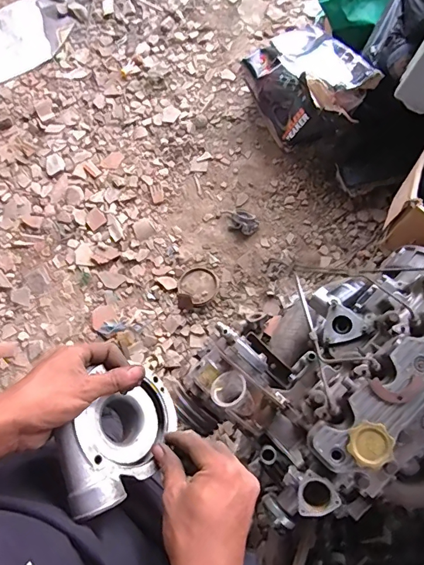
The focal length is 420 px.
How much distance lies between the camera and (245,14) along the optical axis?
1773mm

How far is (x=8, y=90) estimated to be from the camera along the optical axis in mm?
1734

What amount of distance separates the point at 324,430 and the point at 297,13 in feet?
5.69

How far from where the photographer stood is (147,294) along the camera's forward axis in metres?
1.49

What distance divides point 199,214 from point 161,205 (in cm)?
14.9

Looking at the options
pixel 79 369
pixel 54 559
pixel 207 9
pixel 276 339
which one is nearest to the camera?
pixel 54 559

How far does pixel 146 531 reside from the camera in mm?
419

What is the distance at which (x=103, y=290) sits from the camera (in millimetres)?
1485

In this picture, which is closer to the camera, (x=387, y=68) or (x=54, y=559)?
(x=54, y=559)

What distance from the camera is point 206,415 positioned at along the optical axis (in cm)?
84.9

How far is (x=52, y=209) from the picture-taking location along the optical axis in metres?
1.57

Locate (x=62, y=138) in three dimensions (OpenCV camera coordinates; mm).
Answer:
(-585, -564, 1649)

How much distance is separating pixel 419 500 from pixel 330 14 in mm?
1507

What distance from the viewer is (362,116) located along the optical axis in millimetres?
1394

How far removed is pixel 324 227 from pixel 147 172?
2.286 feet

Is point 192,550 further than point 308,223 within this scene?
No

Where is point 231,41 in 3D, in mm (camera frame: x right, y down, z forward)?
(82, -1007, 1752)

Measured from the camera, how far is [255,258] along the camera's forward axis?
1.50 metres

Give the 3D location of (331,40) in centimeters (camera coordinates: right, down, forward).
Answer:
(41.1, -83.1, 144.1)

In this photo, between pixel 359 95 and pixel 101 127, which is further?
pixel 101 127

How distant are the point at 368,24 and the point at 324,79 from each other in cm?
34.6

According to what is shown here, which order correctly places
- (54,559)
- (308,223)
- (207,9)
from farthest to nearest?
(207,9)
(308,223)
(54,559)

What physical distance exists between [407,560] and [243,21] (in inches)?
75.64
